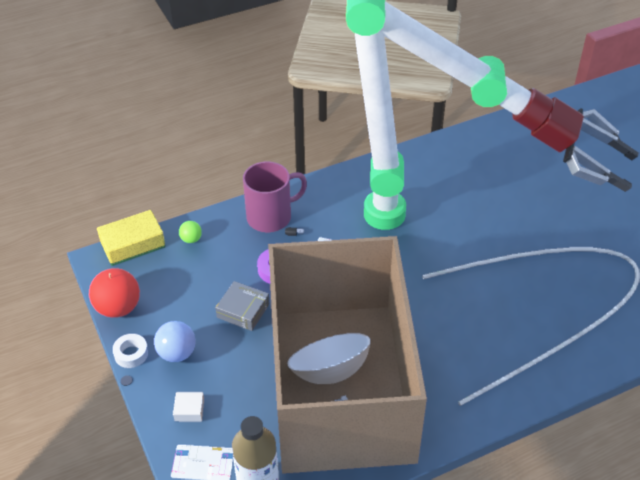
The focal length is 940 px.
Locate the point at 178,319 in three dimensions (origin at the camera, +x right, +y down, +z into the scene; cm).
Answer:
(-23.6, 13.3, 156.2)

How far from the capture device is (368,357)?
150.2 centimetres

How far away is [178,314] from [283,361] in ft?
0.671

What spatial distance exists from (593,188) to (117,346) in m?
0.923

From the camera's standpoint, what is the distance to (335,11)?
2.697m

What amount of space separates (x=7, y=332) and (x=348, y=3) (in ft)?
5.023

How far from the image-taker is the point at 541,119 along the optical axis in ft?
5.052

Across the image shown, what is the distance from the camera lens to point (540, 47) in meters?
3.345

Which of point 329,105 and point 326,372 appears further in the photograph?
point 329,105

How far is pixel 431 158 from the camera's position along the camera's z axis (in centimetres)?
182.9

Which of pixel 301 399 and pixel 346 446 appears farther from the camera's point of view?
pixel 301 399

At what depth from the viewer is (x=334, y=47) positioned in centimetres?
257.7

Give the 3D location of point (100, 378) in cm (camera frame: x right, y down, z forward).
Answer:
(-56.1, 35.4, 238.8)

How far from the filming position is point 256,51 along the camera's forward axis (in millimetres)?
3342

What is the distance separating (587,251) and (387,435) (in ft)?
1.884

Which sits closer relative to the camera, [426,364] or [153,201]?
[426,364]

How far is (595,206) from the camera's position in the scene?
1.735 meters
